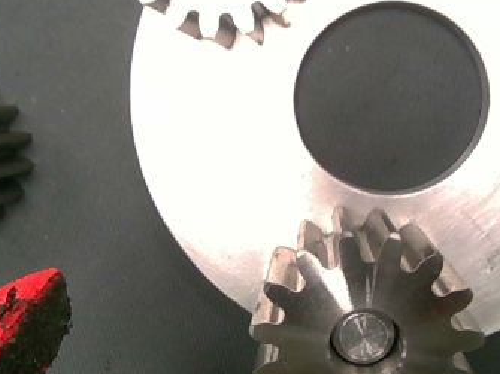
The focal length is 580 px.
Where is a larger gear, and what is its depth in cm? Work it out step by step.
Location: (358, 325)
Edge pixels: (260, 299), (468, 365)
Span in the image = √((468 − 260)² + (365 − 299)²) = 218 px
True span ≈ 4.8 cm
Depth = focal length × true span ÷ span in the image = 580 × 4.8 ÷ 218 = 12.8 cm
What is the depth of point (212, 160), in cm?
15.2
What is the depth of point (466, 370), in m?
0.124
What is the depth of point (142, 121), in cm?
15.1
